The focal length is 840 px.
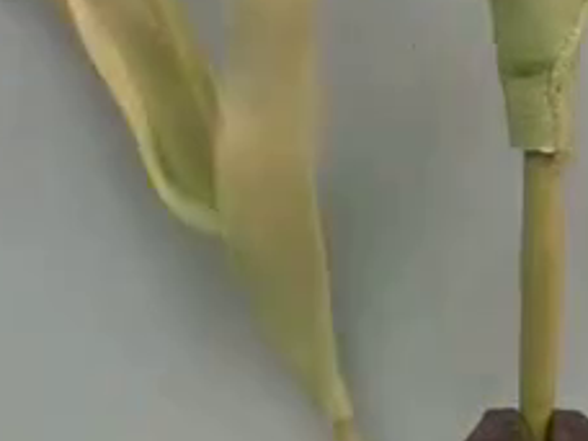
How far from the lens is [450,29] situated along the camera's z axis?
0.167 metres

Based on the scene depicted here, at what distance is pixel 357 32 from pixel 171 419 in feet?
0.283

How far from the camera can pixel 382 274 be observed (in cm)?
17.4

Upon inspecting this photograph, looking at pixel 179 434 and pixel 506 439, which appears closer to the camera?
pixel 506 439

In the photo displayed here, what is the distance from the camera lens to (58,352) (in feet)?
0.570

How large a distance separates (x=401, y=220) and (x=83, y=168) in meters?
0.061

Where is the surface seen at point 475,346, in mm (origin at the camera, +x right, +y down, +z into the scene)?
(39, 27, 177)

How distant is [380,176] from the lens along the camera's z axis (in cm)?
17.1

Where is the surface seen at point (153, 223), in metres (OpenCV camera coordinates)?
(-0.026, 0.001, 0.171)

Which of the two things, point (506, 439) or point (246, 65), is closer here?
point (506, 439)

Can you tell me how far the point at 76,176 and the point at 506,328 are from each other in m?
0.092

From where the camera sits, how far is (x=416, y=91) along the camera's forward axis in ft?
0.553

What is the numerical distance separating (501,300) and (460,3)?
0.202 ft

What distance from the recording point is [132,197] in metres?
0.170

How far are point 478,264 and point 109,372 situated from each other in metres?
0.078

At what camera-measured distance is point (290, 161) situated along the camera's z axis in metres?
0.165

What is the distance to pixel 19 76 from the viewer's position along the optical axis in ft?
0.542

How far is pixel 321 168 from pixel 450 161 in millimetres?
26

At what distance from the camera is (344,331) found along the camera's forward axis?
17.6cm

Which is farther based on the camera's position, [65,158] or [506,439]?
[65,158]

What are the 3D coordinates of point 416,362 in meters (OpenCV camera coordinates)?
(0.026, 0.030, 0.177)
